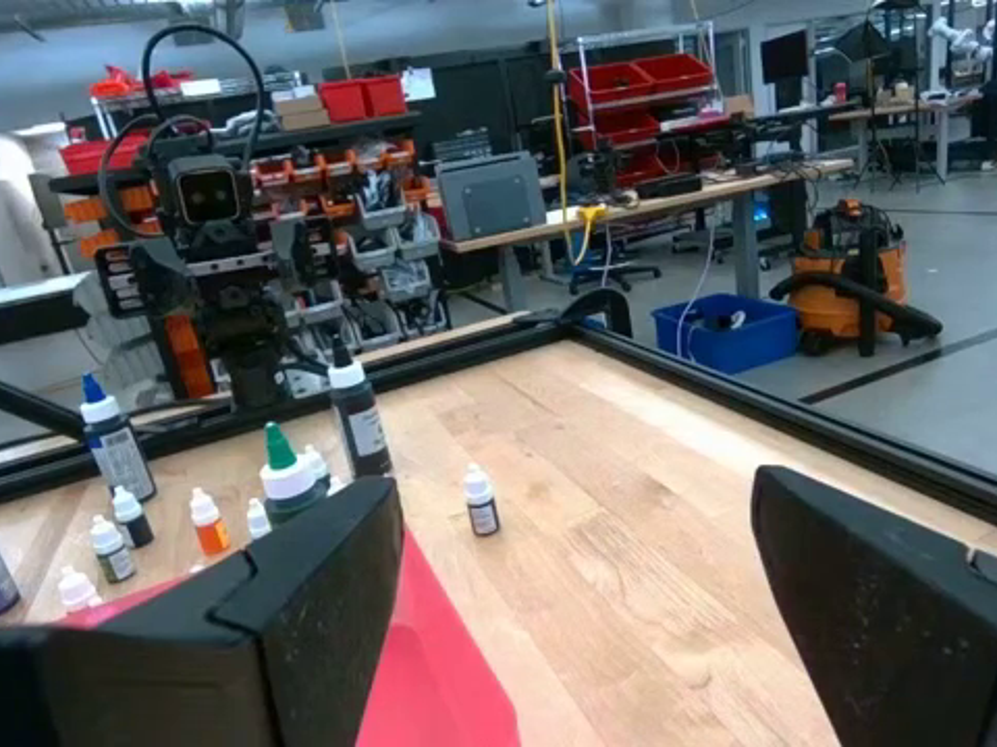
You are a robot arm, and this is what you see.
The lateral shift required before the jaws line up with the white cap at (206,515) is 23.0 centimetres left.
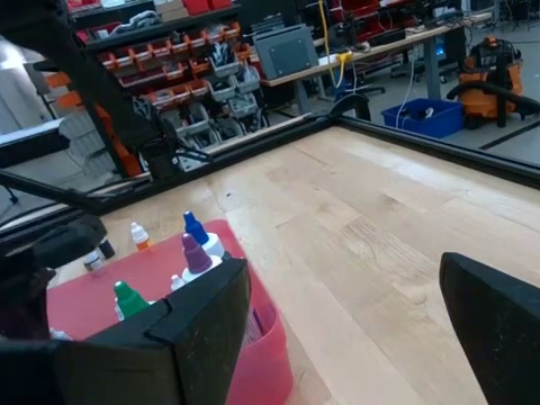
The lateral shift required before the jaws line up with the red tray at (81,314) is 22.3 centimetres left.
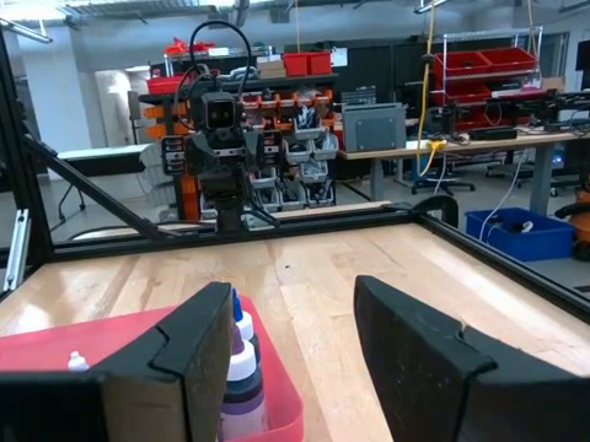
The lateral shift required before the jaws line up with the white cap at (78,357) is 17.0 centimetres left.
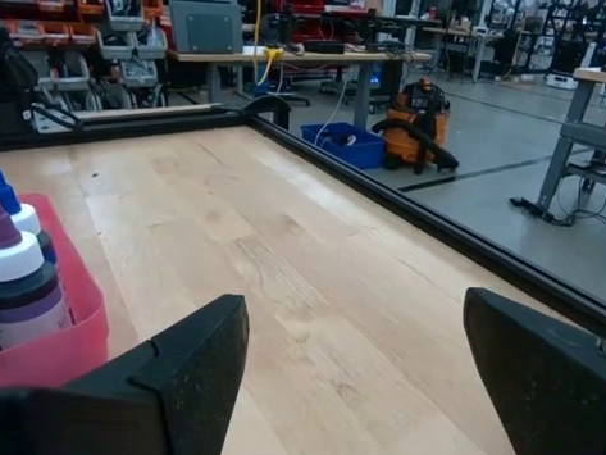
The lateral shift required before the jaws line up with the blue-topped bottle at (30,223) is 16.5 centimetres left.
